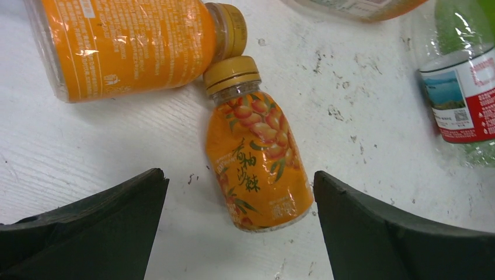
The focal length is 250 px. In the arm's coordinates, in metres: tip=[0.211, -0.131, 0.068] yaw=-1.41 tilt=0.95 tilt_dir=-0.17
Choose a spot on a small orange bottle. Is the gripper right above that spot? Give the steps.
Small orange bottle: pixel (257, 169)
Spot straight below the gripper: (225, 168)
Error right in the picture ≈ 0.015 m
Error up in the picture ≈ 0.001 m
Picture right, in the arm's axes = (cos(yaw), sin(yaw)) = (cos(-1.41), sin(-1.41)) = (0.160, -0.987)
Picture up, in the arm's axes = (-sin(yaw), cos(yaw)) = (0.987, 0.160)
Move = error right × picture right + error up × picture up = 0.015 × (0.160, -0.987) + 0.001 × (0.987, 0.160) = (0.003, -0.015) m
Target = tip + move = (0.211, -0.131) + (0.003, -0.015) = (0.214, -0.146) m
Length of the move = √(0.003² + (-0.015)²) = 0.015 m
Lined up (within 0.02 m)? 0.015 < 0.02, so yes
